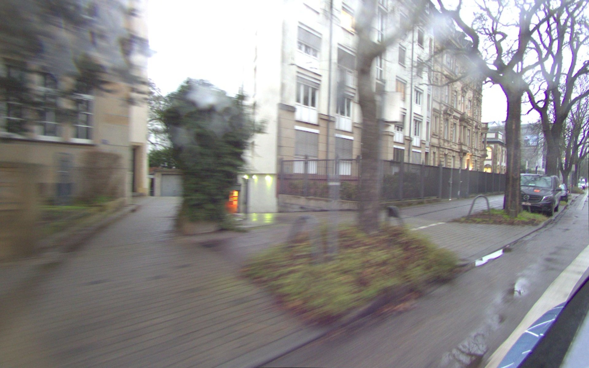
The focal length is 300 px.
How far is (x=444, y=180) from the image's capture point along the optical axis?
57.3 feet

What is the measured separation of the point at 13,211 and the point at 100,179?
4818mm

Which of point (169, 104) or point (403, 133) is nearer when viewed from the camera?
point (169, 104)

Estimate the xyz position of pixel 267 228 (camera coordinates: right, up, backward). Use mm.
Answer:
(-574, -1134, -7499)

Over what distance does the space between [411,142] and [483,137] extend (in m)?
26.0

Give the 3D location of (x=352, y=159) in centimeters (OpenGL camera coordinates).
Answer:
(436, 140, -2143)

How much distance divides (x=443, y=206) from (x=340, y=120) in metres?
12.0

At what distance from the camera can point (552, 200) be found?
1357 centimetres

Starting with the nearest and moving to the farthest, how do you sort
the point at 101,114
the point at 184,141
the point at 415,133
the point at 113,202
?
the point at 184,141
the point at 113,202
the point at 101,114
the point at 415,133

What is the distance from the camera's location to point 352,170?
70.0ft

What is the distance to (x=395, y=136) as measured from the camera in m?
26.2

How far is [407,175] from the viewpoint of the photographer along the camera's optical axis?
1437 centimetres

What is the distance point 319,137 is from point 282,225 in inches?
456

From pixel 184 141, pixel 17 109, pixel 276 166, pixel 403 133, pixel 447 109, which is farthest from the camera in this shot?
pixel 447 109

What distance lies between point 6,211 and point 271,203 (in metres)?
13.8

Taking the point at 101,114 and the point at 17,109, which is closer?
the point at 17,109

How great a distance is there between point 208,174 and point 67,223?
2842 mm

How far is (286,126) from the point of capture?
54.9ft

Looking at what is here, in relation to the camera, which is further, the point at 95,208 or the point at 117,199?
the point at 117,199

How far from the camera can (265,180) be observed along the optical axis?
19873 mm

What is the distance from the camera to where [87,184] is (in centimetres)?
863

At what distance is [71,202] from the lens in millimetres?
8409

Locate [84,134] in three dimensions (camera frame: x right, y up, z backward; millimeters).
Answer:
(-7031, 1519, -10368)
